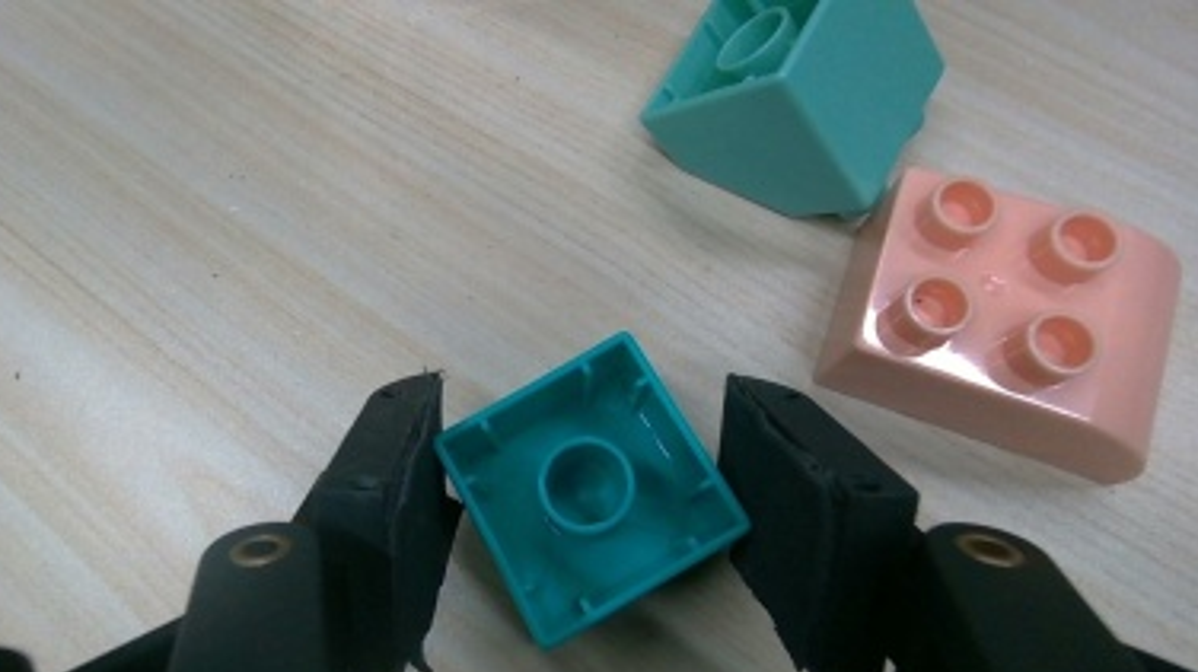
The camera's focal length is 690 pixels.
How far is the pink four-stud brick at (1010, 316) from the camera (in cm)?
10.3
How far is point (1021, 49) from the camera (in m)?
0.131
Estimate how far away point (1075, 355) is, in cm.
9.3
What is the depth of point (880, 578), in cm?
6.9
